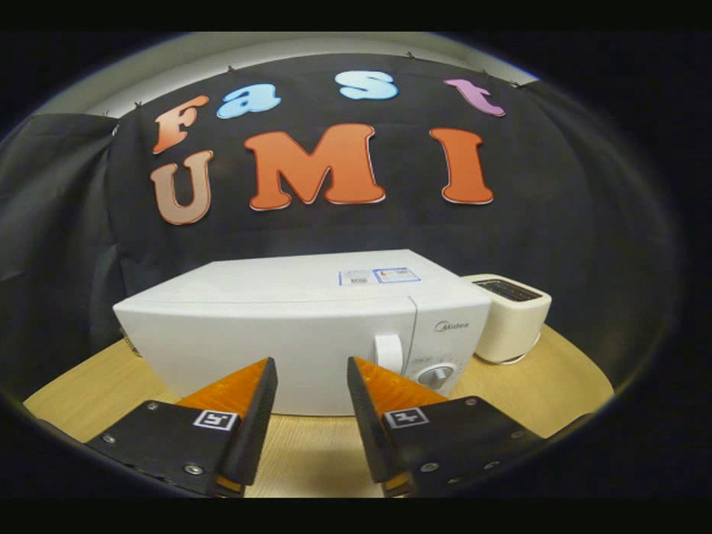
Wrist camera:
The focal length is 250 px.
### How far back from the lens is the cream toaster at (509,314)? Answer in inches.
Close to 13.2 inches.

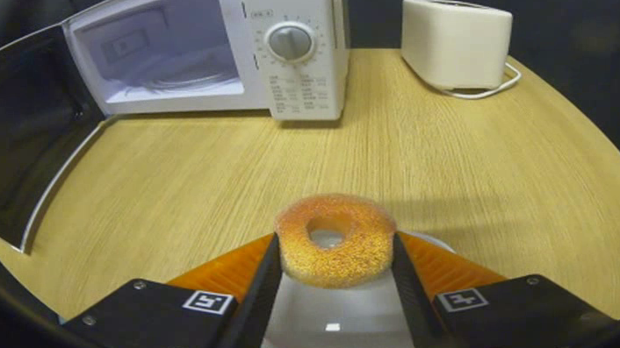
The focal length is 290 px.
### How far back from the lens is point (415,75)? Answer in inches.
Close to 16.0 inches.

